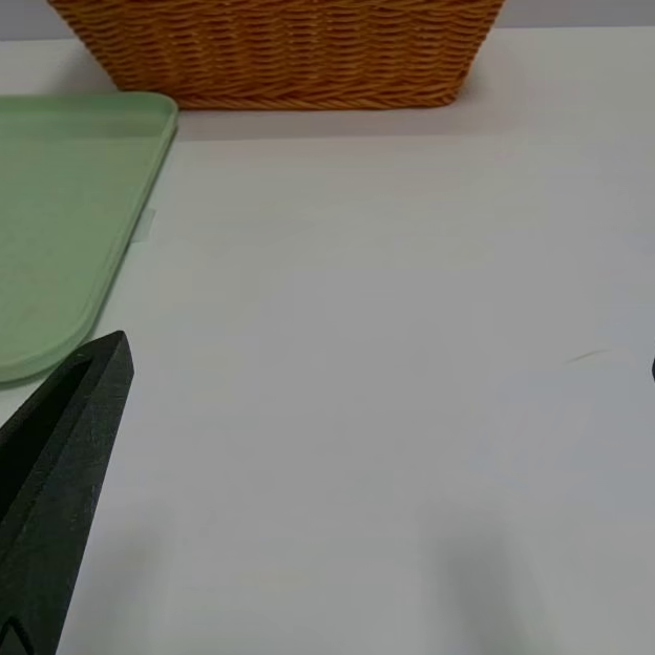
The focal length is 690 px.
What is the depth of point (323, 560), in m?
0.201
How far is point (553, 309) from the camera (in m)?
0.289
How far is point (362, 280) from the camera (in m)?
0.306
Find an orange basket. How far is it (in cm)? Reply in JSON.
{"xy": [226, 54], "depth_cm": 41.2}
